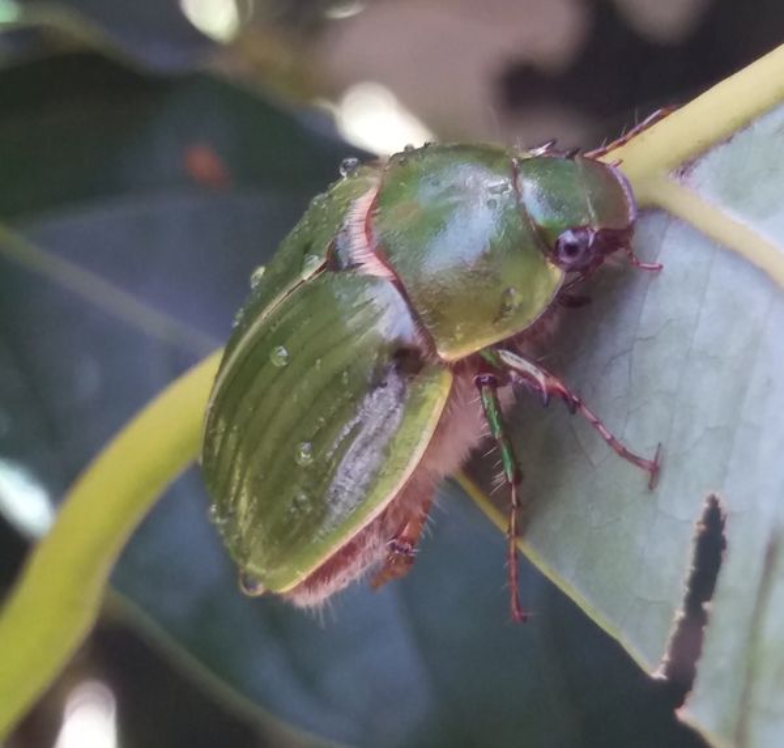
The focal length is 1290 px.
What would a ruler say the green beetle is, lengthwise?
1: 4.2 cm
2: 1.9 cm
2
